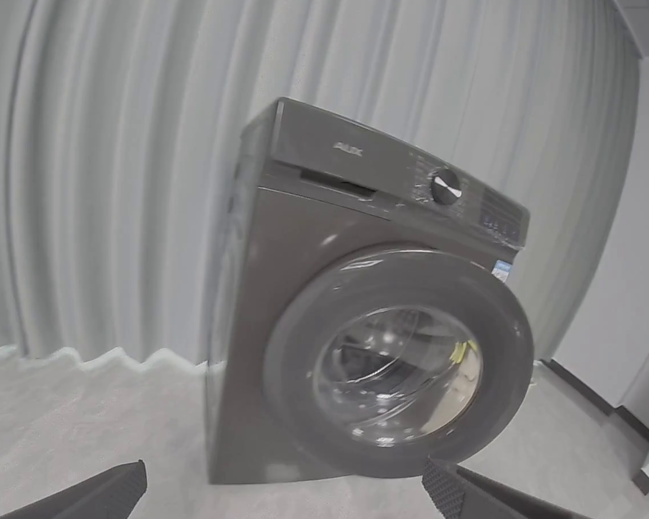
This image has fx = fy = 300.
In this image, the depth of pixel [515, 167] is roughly 129.9 centimeters.
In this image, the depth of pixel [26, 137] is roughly 55.0 centimeters.
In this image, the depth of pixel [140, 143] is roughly 71.9 centimeters.
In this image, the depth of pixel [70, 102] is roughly 60.6 centimeters.
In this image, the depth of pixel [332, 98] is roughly 93.9 centimeters.
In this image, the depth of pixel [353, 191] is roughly 45.3 centimeters.
